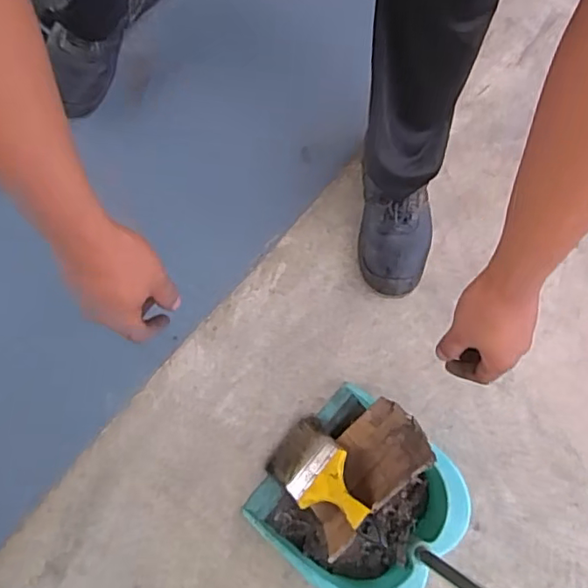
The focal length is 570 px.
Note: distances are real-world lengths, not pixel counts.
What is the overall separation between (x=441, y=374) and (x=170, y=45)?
2.518 feet

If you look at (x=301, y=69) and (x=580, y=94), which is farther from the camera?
(x=301, y=69)

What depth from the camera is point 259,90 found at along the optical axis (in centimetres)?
108.2

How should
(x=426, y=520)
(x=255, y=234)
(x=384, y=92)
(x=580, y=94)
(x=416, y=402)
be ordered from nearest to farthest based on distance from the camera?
1. (x=580, y=94)
2. (x=384, y=92)
3. (x=426, y=520)
4. (x=416, y=402)
5. (x=255, y=234)

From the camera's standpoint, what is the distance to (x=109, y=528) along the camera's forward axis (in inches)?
33.45

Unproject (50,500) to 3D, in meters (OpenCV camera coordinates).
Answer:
(-0.366, 0.309, 0.859)

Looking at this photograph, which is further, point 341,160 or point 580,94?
point 341,160

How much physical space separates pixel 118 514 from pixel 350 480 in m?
0.35

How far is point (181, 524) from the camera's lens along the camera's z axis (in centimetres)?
85.0

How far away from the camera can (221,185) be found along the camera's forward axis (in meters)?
1.03

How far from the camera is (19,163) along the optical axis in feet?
1.21

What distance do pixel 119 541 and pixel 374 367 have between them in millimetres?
464

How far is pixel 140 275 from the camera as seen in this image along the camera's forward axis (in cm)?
47.0

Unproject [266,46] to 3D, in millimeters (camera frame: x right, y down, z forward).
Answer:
(-53, -476, 1101)

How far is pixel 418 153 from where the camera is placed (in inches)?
32.80

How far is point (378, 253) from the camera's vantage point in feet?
2.96

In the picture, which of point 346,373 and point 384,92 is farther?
point 346,373

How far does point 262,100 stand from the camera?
1075 millimetres

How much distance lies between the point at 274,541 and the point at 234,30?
91.1 cm

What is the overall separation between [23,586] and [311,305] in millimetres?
595

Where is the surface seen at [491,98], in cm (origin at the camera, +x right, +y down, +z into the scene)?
(36.3, -36.0, 105.3)

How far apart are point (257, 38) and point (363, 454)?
2.611ft

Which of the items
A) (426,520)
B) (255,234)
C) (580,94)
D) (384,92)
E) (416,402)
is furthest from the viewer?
(255,234)
